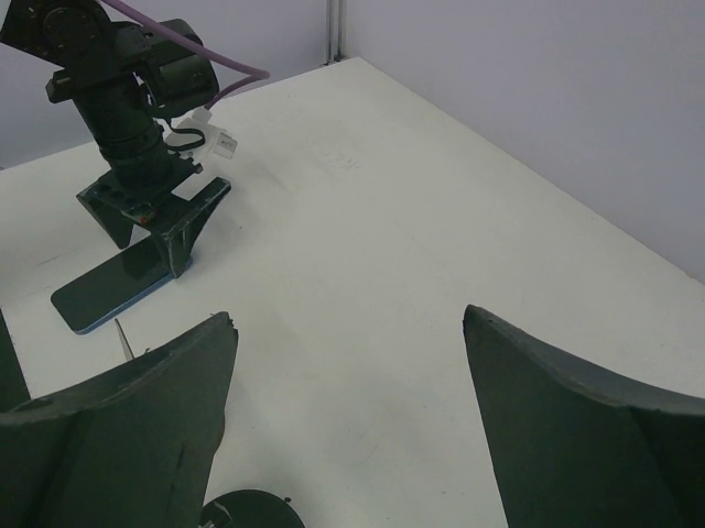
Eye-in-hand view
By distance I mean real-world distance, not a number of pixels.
[INFO] direct distance point (88, 107)–point (164, 480): 379 mm
[INFO] distance from camera to point (88, 107): 366 mm
[INFO] depth of point (54, 217): 553 mm
